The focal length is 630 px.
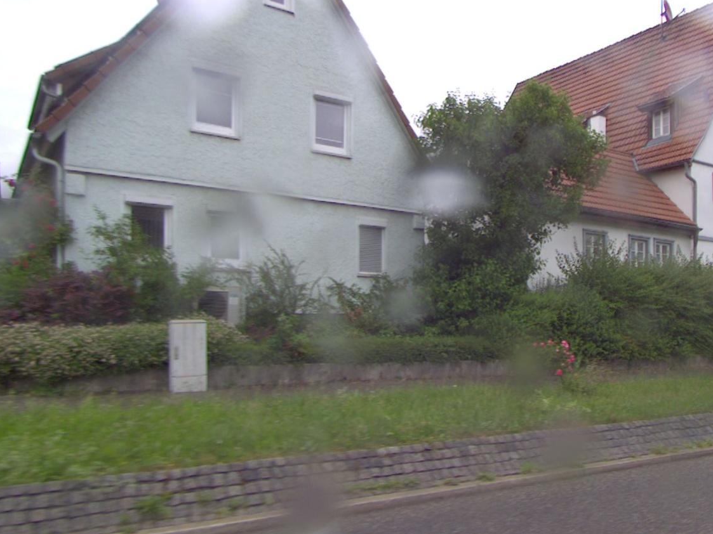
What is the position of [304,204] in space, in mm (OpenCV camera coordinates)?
(-1005, -1186, 12673)

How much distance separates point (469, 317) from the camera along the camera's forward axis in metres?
12.0

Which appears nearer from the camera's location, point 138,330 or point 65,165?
point 138,330

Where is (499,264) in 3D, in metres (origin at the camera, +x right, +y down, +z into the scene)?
(2.95, -0.06, 12.60)

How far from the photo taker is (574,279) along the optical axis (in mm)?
13268

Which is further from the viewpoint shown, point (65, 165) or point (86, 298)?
point (65, 165)

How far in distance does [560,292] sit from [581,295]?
1.99 ft

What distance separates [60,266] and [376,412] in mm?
6480

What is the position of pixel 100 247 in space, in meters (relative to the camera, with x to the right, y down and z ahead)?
(-3.84, -0.26, 9.95)

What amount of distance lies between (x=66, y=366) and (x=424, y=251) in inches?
275

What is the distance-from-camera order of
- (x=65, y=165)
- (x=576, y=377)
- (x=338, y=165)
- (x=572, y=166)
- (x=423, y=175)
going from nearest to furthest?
(x=576, y=377) → (x=65, y=165) → (x=572, y=166) → (x=338, y=165) → (x=423, y=175)

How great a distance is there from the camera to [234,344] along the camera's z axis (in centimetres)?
964

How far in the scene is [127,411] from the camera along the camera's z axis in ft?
19.3

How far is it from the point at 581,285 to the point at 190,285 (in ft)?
25.6

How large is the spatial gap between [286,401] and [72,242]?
591cm

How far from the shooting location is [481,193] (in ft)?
41.7

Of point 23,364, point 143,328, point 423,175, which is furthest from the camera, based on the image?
point 423,175

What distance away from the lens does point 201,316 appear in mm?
9976

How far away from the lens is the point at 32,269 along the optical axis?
32.8 ft

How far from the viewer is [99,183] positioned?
10941 mm

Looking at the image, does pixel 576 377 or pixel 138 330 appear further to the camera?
pixel 138 330

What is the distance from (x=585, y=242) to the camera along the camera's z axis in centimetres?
1707

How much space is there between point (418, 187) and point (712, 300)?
797 centimetres
